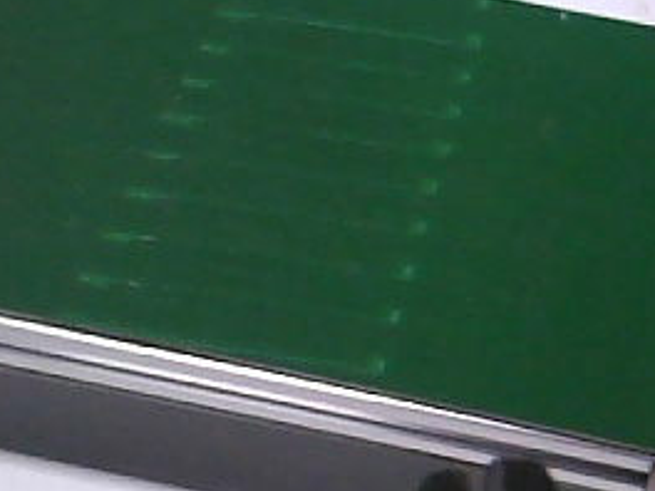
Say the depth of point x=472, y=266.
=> 30.8 centimeters
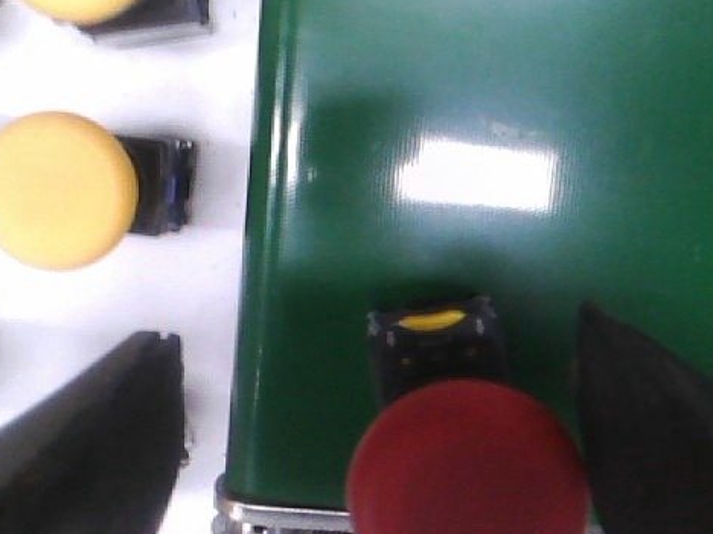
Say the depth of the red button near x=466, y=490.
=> 12.0 centimeters
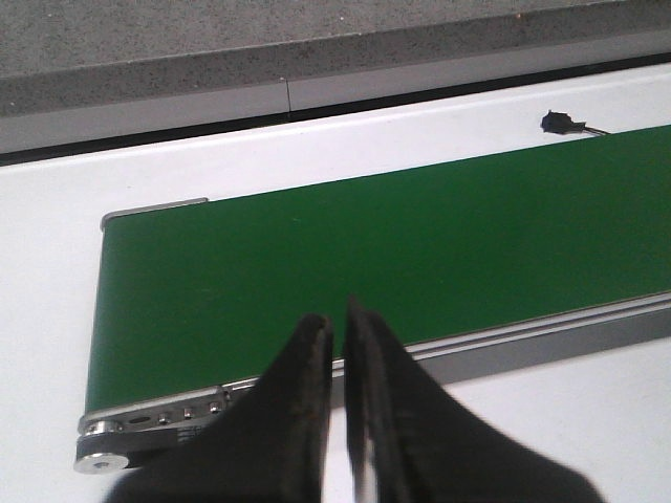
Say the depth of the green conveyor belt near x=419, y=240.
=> 36.5 centimeters
